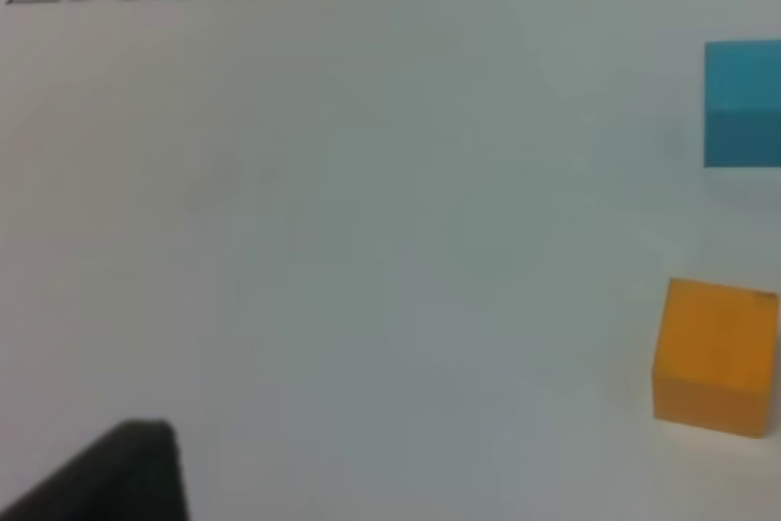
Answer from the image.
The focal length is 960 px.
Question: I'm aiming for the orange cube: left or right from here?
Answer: Going by the photo, right.

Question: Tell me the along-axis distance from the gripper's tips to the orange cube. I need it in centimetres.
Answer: 20.1cm in the pointing direction.

